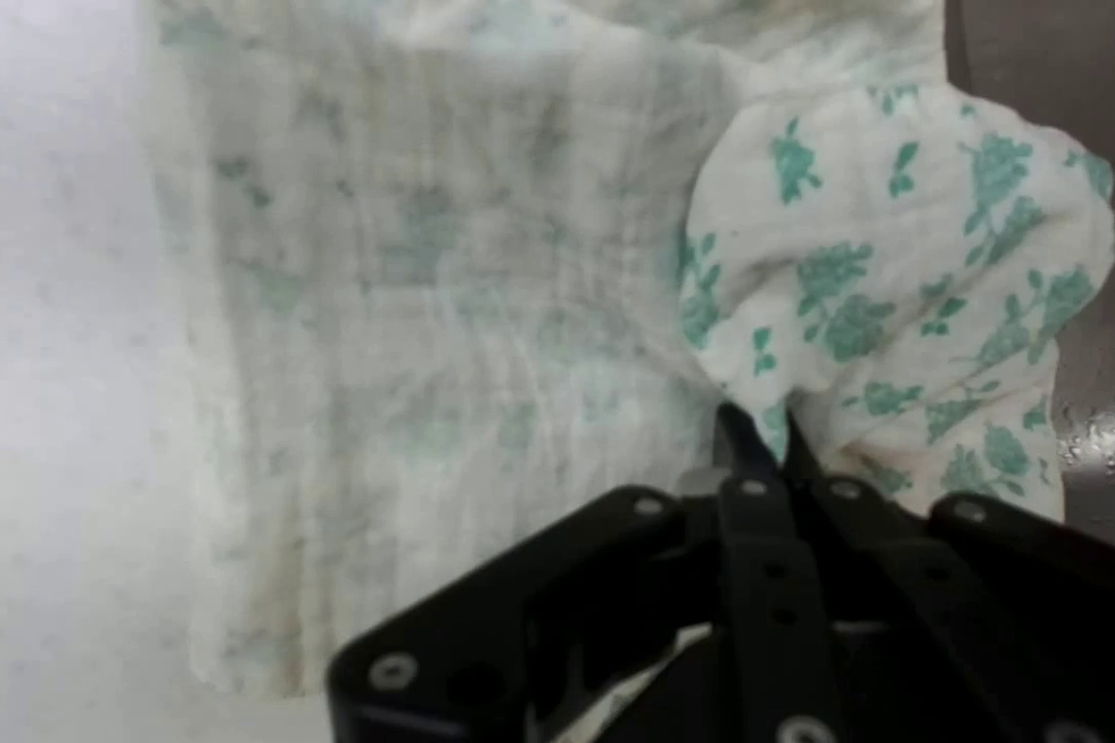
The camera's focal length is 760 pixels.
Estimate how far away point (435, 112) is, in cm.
15.0
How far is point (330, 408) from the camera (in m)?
0.17
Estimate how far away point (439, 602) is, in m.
0.10
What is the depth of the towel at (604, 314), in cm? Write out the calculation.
Actual size ≈ 19.2 cm
Edges: (183, 350), (1104, 272)
Size in the image = √((1104 - 183)² + (350 - 272)²) = 924 px
Depth = focal length · actual size / size in the image = 760 · 19.2 / 924 = 15.8 cm
